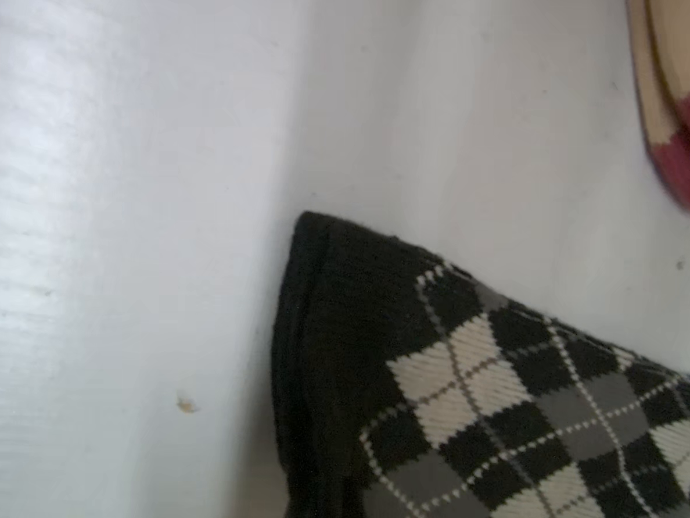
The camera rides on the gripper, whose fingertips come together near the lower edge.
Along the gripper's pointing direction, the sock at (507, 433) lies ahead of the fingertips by 3 cm.
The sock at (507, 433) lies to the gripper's right.
